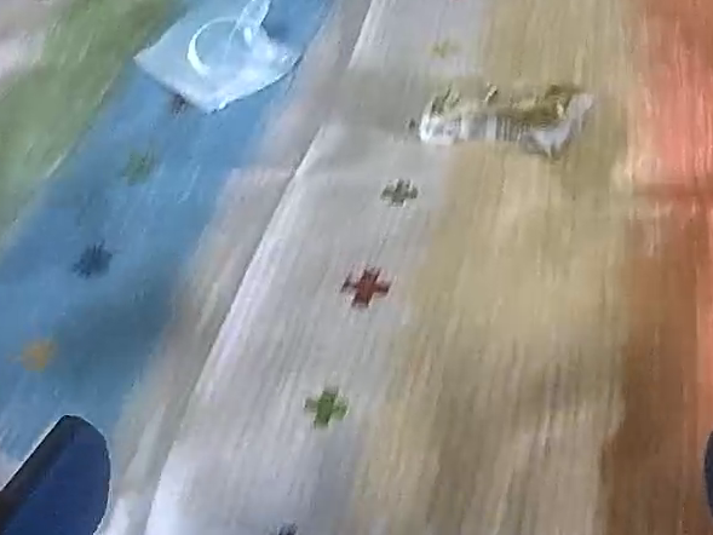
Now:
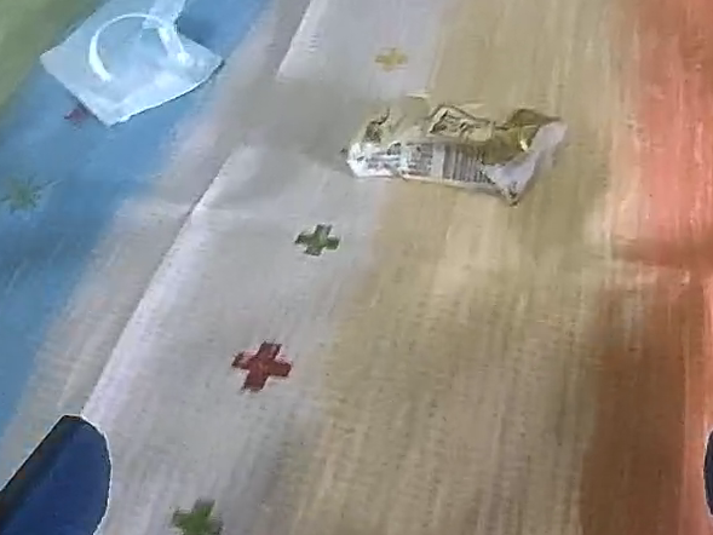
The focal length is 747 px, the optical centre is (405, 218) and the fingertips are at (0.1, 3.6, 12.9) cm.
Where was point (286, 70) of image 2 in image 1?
[356, 62]
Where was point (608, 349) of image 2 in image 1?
[635, 262]
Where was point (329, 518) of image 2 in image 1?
[431, 396]
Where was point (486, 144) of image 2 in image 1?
[529, 112]
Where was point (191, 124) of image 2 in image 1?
[280, 108]
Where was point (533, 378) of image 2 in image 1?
[579, 285]
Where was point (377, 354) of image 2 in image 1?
[457, 273]
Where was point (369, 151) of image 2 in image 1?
[435, 123]
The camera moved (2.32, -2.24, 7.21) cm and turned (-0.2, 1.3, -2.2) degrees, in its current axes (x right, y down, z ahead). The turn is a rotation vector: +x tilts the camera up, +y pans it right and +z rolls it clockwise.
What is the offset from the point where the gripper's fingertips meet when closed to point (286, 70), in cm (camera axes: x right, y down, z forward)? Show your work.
Same point in image 1: (356, 62)
Lens distortion: small
Corrected for the turn = (356, 62) rotated by (0.2, -1.3, 2.2) degrees = (345, 57)
Parallax in x = 345 - 286 = 59 px
Pixels from centre = 345 - 405 = -60 px
Depth = (focal length × move right - pixels from centre × move ahead) / parallax = (747 × 2.32 - (-60) × 7.21) / 59 = (1733.04 - (-432.6)) / 59 = 2165.64 / 59 = 36.7 cm
Right of the camera ≈ -6.0 cm
Down from the camera ≈ -7.4 cm
Offset = (right, down, depth) - fingertips = (-6.0, -7.4, 36.7) - (0.1, 3.6, 12.9) = (-6.1, -11.0, 23.8) cm
Is that point where the fingertips would close? no
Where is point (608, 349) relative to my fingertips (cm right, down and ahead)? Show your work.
Same point in image 1: (635, 262)
Lens distortion: small
Corrected for the turn = (635, 262) rotated by (0.2, -1.3, 2.2) degrees = (615, 268)
Parallax in y = 268 - 349 = -81 px
Pixels from centre = 268 - 218 = 50 px
Depth = (focal length × move down - pixels from centre × move ahead) / parallax = (747 × (-2.24) - 50 × 7.21) / (-81) = (-1673.28 - 360.5) / (-81) = -2033.78 / (-81) = 25.1 cm
Right of the camera ≈ 7.1 cm
Down from the camera ≈ 4.6 cm
Offset = (right, down, depth) - fingertips = (7.1, 4.6, 25.1) - (0.1, 3.6, 12.9) = (7.0, 1.0, 12.2) cm
Is that point where the fingertips would close? no
